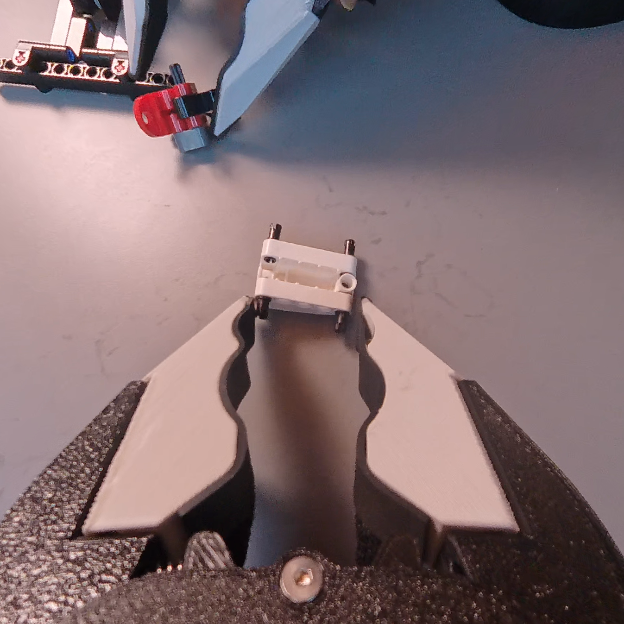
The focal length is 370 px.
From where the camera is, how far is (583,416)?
0.14 metres

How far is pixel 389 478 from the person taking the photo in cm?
6.8

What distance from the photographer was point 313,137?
0.19 meters

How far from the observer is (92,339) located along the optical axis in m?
0.16

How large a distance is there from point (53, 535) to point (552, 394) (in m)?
0.16

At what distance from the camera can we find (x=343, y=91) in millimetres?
197

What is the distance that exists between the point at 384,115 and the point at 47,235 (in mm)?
168

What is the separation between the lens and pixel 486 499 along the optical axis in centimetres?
6.4

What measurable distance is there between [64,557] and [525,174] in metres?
0.21

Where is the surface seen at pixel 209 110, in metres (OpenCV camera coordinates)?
(-0.047, -0.091, 0.181)

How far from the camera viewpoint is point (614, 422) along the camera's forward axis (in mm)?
142

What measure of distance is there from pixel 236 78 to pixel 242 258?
7.3 centimetres

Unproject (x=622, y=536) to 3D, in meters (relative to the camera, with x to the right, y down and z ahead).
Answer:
(0.113, 0.083, 0.129)

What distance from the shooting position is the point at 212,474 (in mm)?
68

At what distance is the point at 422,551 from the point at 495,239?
0.14 m

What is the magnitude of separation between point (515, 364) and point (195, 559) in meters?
0.14

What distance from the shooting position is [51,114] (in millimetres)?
196

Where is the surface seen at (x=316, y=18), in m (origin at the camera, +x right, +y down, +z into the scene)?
(0.002, -0.109, 0.152)
